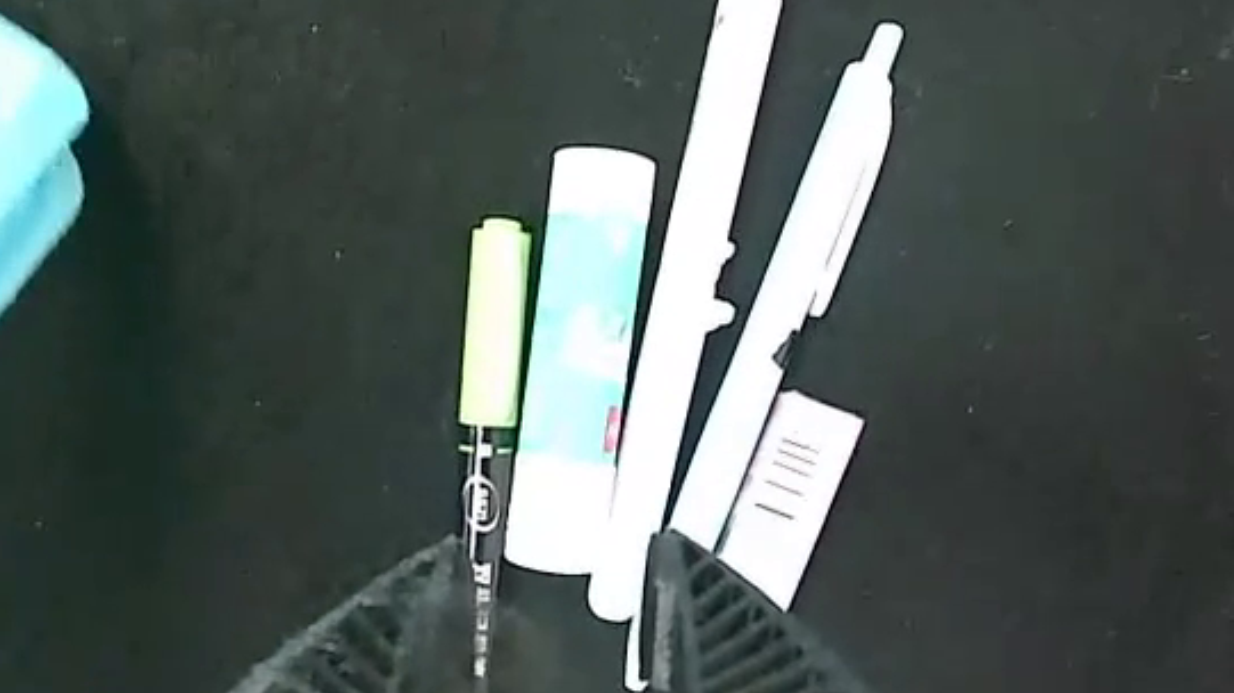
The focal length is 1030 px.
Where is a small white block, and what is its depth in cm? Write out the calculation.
Pixel: (792, 484)
Opposite edges: (745, 482), (826, 514)
Size in the image = √((826 − 745)² + (514 − 482)²) = 87 px
True size ≈ 1.9 cm
Distance from the camera = focal length × true size / size in the image = 1030 × 1.9 / 87 = 22.5 cm
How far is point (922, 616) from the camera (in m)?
0.227
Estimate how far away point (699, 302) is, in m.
0.203
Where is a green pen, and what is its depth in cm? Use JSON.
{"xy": [477, 520], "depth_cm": 20.7}
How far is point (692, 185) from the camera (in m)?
0.205
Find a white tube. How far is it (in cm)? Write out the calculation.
Pixel: (575, 359)
Opposite edges: (551, 573), (606, 148)
Size in the image = √((606 − 551)² + (573 − 148)²) = 429 px
True size ≈ 8.3 cm
Distance from the camera = focal length × true size / size in the image = 1030 × 8.3 / 429 = 19.9 cm
